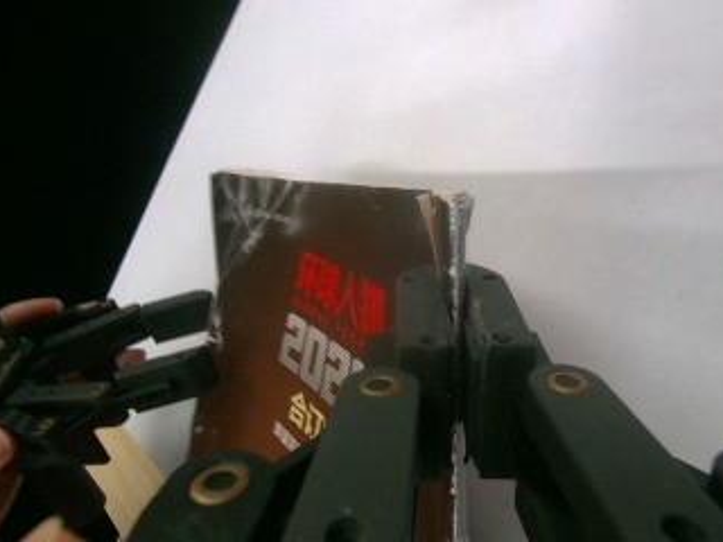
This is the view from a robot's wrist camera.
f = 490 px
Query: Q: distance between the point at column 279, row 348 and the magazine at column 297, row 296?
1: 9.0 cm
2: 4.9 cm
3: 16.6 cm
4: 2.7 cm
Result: 4: 2.7 cm
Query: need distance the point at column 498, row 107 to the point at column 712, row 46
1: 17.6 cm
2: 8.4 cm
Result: 2: 8.4 cm
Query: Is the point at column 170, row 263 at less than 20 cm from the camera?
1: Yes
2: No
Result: 2: No
